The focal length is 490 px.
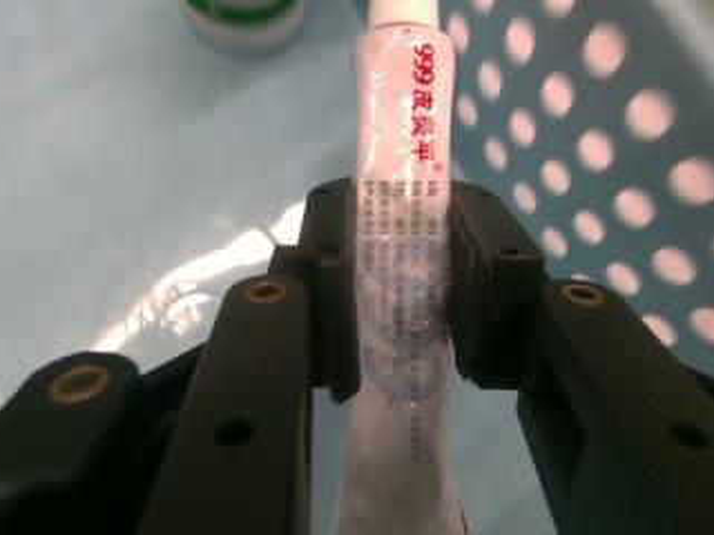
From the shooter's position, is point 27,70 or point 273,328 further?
point 27,70

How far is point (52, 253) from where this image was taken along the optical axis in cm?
13.9

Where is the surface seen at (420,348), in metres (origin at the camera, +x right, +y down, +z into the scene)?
(0.012, 0.015, 0.091)

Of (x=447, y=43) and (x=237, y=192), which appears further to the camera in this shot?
(x=237, y=192)

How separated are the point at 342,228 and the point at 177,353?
0.249 feet

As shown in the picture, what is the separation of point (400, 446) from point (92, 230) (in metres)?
0.11

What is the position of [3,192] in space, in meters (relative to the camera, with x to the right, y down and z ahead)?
(-0.102, -0.022, 0.141)

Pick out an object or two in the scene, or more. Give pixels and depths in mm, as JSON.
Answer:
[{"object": "white tube", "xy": [400, 201], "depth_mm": 90}]

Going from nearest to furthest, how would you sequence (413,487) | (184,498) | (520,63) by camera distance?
(184,498) < (413,487) < (520,63)

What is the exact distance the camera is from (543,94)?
0.363 ft

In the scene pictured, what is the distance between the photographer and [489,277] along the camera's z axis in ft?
0.26

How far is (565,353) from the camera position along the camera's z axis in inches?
2.71

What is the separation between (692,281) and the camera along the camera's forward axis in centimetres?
10.1

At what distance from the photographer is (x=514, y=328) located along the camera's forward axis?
0.273 feet

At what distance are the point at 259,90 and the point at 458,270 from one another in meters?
0.10

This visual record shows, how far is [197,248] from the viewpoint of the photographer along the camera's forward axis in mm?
143

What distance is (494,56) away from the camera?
118mm

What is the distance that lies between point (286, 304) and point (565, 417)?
48 millimetres
